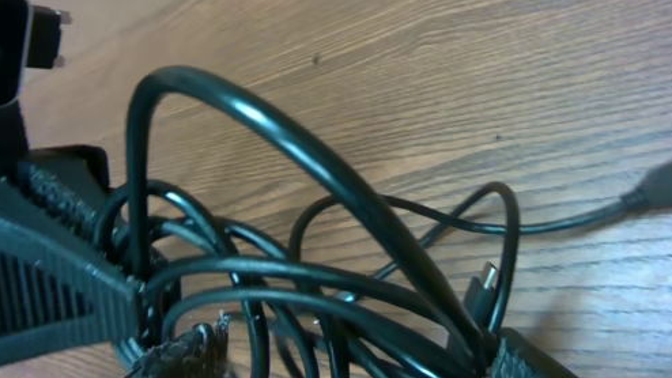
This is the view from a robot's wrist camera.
<question>depth from camera for pixel 272,52
[A] 0.693 m [B] 0.387 m</question>
<answer>[B]</answer>
<question>whats closer to the camera pixel 449,129 or pixel 51,186
[A] pixel 449,129 [B] pixel 51,186</question>
<answer>[B]</answer>
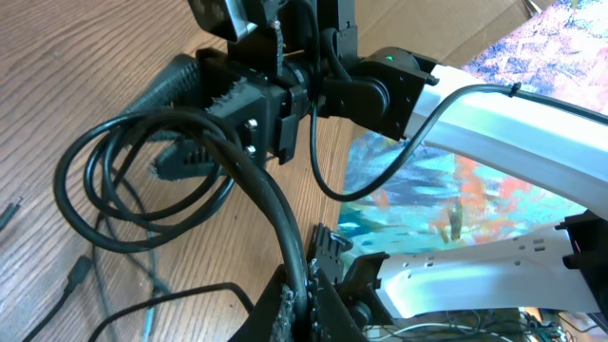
<question>depth from camera for pixel 568,176
[A] 0.125 m [B] 0.228 m</question>
<answer>[B]</answer>
<question>whats closer to the camera pixel 182,288 or pixel 444,221
[A] pixel 182,288 [B] pixel 444,221</question>
<answer>[A]</answer>
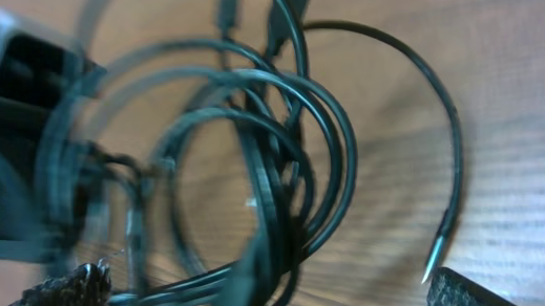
<question>depth from camera for pixel 428,231
[A] 0.200 m [B] 0.122 m</question>
<answer>[A]</answer>
<question>whats closer to the camera pixel 84,282 or pixel 363,222
[A] pixel 363,222 [B] pixel 84,282</question>
<answer>[B]</answer>
